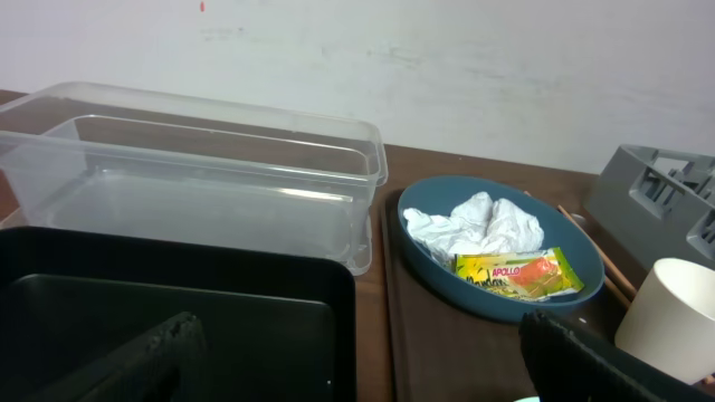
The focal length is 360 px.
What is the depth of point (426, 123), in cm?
61.0
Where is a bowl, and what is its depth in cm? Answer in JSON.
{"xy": [436, 194], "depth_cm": 43.4}
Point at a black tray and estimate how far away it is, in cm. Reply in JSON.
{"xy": [93, 286], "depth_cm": 28.4}
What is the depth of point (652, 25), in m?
0.537
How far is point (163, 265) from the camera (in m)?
0.289
